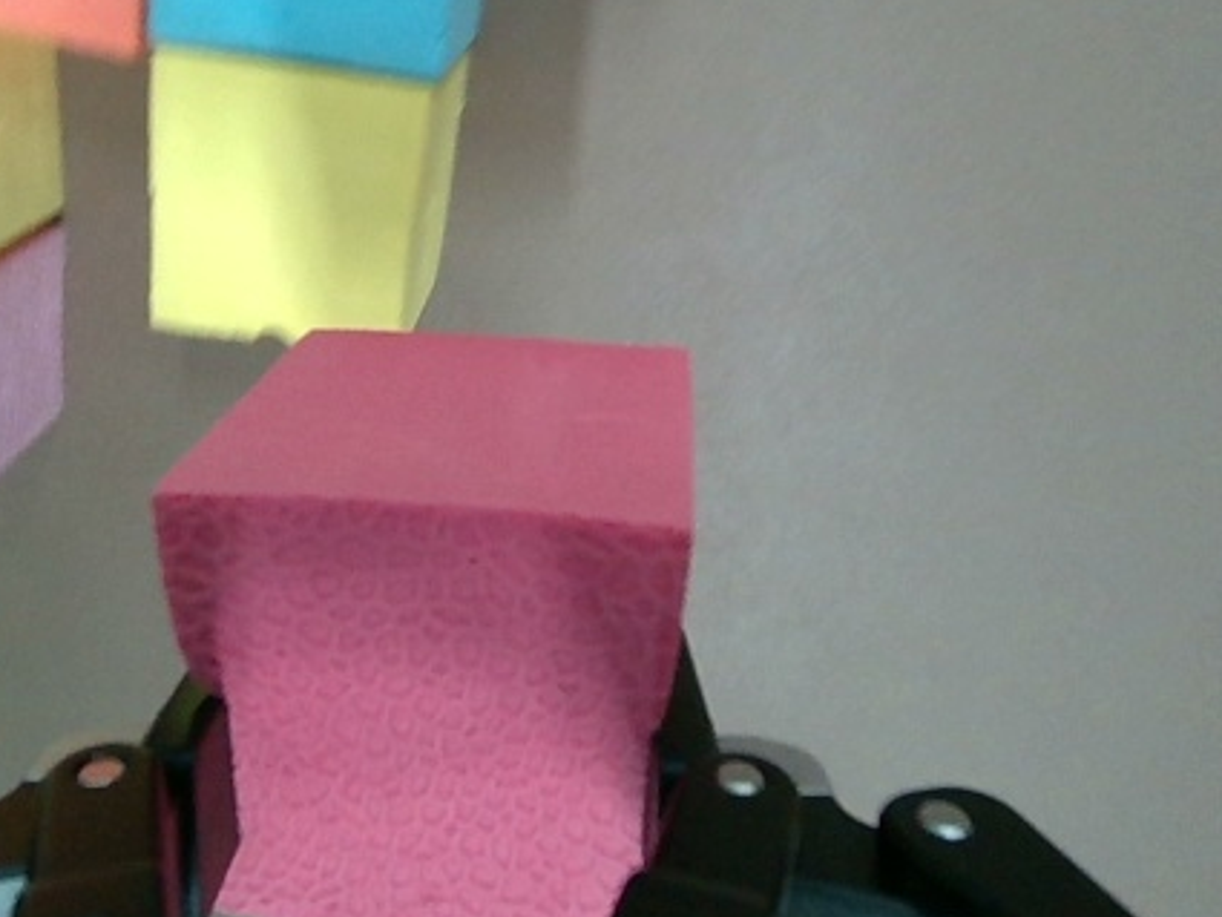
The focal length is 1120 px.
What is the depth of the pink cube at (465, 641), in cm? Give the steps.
Actual size ≈ 5.7 cm
Edges: (176, 621), (675, 657)
Size in the image = √((675 − 176)² + (657 − 621)²) = 500 px
Distance = focal length × actual size ÷ size in the image = 1120 × 5.7 ÷ 500 = 12.8 cm
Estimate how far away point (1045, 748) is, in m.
0.341
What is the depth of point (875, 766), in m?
0.349
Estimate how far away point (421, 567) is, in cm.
12.2
